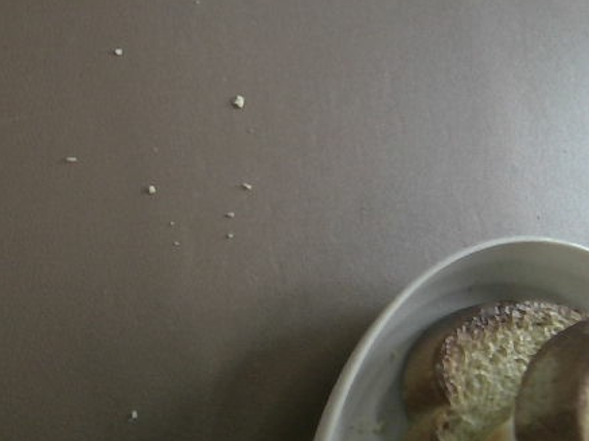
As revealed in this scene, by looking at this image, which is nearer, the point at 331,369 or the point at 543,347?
the point at 543,347

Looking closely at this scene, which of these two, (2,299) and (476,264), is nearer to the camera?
(2,299)

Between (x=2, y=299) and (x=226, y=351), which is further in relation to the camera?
(x=226, y=351)

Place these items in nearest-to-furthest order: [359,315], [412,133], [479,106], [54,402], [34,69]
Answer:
[54,402] < [34,69] < [359,315] < [412,133] < [479,106]

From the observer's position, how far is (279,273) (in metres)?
0.189

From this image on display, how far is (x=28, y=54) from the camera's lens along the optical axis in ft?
0.561

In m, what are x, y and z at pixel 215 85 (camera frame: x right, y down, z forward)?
(-0.025, -0.043, 0.198)

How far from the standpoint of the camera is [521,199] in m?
0.250

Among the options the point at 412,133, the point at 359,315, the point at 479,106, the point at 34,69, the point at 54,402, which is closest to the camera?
the point at 54,402

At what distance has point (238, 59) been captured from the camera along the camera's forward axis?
20.5cm

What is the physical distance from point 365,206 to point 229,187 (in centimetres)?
4.9

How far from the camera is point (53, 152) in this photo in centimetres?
16.7

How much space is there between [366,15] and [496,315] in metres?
0.121

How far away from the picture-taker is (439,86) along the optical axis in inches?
9.70

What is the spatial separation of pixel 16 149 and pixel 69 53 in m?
0.034

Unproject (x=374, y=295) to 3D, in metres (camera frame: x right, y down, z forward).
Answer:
(0.026, 0.024, 0.203)

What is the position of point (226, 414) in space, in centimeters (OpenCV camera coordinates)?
(-1.8, 5.2, 16.8)

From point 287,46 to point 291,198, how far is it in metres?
0.056

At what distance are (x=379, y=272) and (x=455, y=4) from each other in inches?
5.07

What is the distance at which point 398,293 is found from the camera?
0.681ft

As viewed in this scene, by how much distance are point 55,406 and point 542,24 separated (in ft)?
0.850

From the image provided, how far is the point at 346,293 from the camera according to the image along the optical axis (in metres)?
0.198

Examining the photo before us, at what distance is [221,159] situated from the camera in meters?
0.191
